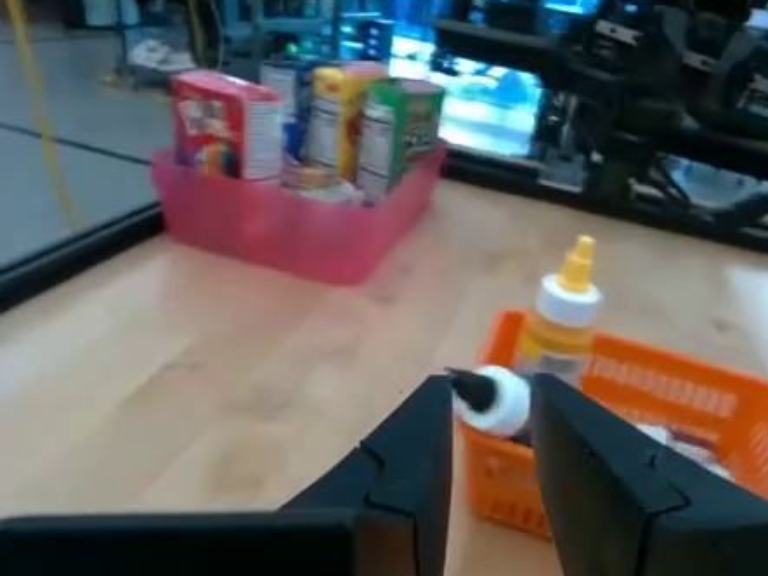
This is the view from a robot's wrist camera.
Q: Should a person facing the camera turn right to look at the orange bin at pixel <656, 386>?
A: no
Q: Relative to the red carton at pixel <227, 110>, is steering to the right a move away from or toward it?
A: away from
